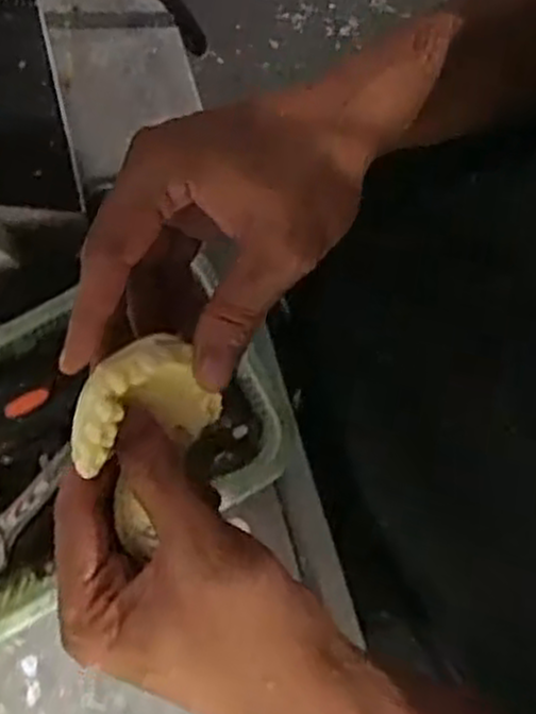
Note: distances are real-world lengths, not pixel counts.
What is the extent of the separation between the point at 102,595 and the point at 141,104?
0.32 meters

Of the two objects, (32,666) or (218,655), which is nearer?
(218,655)

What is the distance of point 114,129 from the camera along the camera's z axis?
1.667 ft

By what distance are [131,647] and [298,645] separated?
0.06 meters

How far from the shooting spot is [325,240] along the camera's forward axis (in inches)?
12.20

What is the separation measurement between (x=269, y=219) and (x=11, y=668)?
1.044 ft

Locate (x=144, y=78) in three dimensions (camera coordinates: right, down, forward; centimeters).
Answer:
(-8.3, -18.9, 51.2)

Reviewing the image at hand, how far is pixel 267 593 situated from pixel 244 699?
3.5cm

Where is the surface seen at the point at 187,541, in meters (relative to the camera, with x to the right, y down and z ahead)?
(-0.030, 0.062, 0.307)

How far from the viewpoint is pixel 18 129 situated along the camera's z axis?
475 mm

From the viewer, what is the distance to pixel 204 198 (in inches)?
11.66

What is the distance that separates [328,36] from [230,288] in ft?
4.12

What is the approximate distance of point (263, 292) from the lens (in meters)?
0.31

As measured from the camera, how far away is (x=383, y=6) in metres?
1.41

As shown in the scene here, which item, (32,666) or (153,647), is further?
(32,666)

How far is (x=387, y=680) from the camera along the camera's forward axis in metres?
0.34

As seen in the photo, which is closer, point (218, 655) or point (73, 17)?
point (218, 655)

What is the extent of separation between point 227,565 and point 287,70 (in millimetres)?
1281

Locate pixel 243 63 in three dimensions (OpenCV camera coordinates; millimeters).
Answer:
(-42, -546, 1409)

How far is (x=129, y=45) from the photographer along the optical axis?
509 millimetres

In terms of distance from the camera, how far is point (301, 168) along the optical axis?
0.30m
